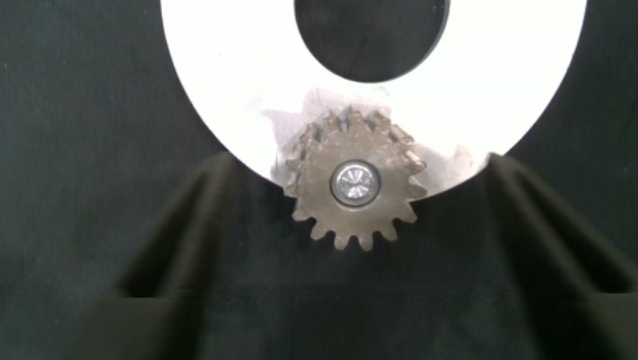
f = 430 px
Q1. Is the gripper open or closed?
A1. The gripper is open, with its two fingers spread well apart.

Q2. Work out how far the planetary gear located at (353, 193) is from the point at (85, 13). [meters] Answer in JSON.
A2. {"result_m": 0.11}

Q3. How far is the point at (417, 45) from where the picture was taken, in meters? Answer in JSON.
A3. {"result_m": 0.15}

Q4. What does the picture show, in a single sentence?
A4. It shows a toothed metal gear in front of a pale, flat ring on a dark surface, with blurred gripper fingers on either side.

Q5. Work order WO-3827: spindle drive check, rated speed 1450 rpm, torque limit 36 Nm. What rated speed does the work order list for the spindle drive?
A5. 1450 rpm

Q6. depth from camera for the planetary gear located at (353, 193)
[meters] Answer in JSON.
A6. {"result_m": 0.12}

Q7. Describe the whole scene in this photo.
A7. A small metal gear with a bright round centre sits over the lower edge of a shiny, pale ring with a large hole in it. The surface behind them is dark and plain. Two blurry dark gripper fingers reach in from the lower left and lower right.

